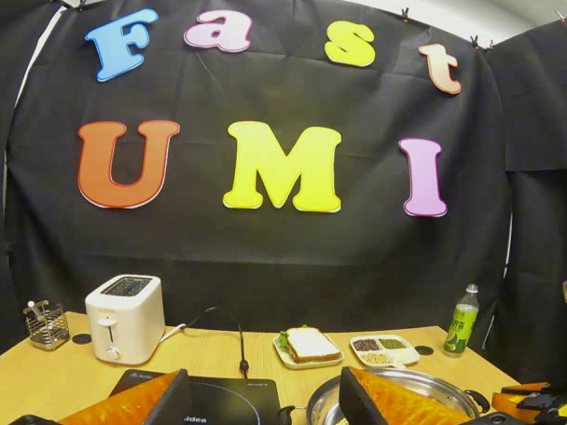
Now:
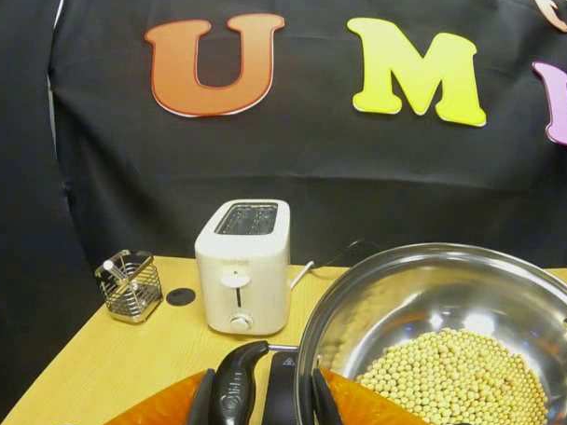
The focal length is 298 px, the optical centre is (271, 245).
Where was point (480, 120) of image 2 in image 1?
[335, 207]
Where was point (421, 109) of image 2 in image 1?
[279, 203]
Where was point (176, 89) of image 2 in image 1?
[95, 183]
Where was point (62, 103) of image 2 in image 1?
[13, 178]
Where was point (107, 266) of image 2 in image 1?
[31, 305]
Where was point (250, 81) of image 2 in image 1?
[147, 181]
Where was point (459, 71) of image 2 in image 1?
[319, 163]
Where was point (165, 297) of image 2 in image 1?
[71, 338]
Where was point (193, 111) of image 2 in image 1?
[105, 203]
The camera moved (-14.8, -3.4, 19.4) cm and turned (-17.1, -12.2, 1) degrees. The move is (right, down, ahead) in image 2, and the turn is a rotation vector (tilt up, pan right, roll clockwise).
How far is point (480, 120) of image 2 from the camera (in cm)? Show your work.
Match in image 1: (335, 207)
Lens distortion: too large to triangulate
Depth ≈ 53.2 cm
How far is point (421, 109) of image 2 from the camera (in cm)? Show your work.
Match in image 1: (279, 203)
Lens distortion: too large to triangulate
Depth ≈ 55.1 cm
